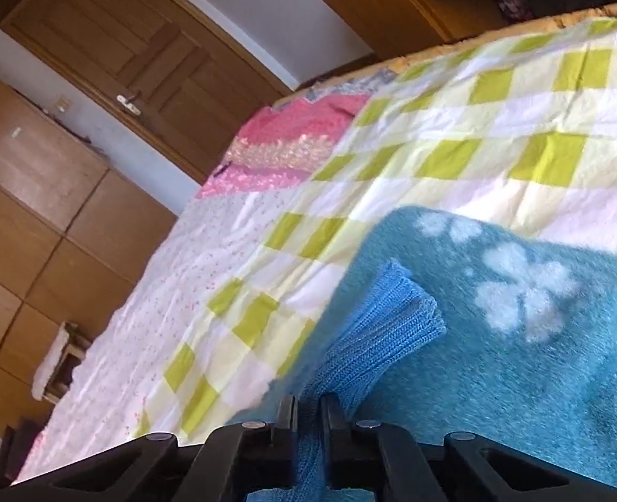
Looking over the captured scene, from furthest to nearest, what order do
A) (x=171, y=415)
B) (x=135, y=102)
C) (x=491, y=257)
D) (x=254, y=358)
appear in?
(x=135, y=102)
(x=171, y=415)
(x=254, y=358)
(x=491, y=257)

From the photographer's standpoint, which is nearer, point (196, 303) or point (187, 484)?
point (187, 484)

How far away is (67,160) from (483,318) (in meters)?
2.254

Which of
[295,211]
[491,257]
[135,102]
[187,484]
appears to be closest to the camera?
[187,484]

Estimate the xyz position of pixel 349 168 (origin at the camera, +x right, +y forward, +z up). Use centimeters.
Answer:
(4.9, 51.8, 10.0)

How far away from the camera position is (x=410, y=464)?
73 millimetres

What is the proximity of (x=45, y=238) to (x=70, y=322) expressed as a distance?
461 millimetres

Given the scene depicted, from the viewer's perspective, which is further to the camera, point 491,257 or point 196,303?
point 196,303

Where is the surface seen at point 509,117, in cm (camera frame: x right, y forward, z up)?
(17.0, 33.2, 11.8)

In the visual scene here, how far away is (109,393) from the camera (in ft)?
2.357

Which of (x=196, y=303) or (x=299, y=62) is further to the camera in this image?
(x=299, y=62)

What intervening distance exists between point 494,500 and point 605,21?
452mm

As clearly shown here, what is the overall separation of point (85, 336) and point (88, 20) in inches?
78.38

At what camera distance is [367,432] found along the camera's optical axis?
92 mm

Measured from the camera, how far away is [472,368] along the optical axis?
14.5 cm

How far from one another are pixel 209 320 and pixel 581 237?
1.374ft

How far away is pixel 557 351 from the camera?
12.4 cm

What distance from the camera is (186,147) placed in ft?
8.840

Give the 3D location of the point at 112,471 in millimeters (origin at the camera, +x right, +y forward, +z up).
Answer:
(-38, 70, -41)

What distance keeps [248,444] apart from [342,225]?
1.162ft

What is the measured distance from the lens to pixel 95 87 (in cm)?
238.4

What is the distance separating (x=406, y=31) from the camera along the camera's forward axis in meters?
1.157

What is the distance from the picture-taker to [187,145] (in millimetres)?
2697
